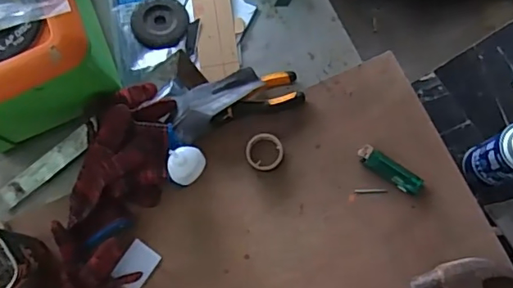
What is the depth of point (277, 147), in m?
0.621
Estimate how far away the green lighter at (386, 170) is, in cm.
62.5
